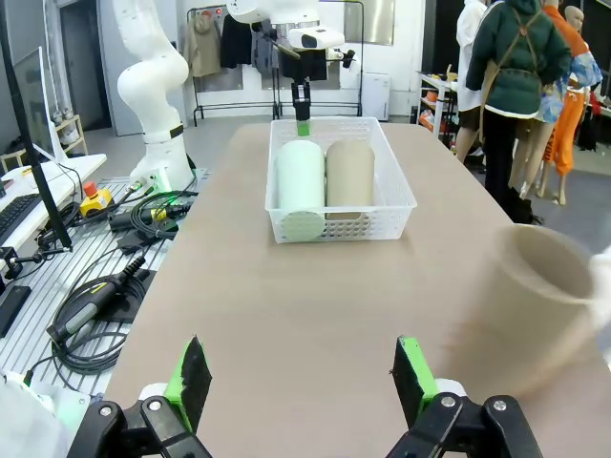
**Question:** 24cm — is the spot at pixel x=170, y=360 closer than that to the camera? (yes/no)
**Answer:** No

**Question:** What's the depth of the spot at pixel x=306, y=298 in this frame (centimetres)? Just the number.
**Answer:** 42.7

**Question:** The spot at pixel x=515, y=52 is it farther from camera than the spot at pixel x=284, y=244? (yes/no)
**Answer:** Yes

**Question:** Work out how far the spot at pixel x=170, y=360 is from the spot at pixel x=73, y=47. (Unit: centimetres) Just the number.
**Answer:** 495.3

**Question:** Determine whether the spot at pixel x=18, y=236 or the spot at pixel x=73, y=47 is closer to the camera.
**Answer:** spot at pixel x=18, y=236

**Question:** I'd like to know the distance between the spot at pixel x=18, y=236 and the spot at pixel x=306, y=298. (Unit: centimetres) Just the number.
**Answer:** 81.3

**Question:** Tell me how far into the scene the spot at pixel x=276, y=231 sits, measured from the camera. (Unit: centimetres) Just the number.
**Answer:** 49.8

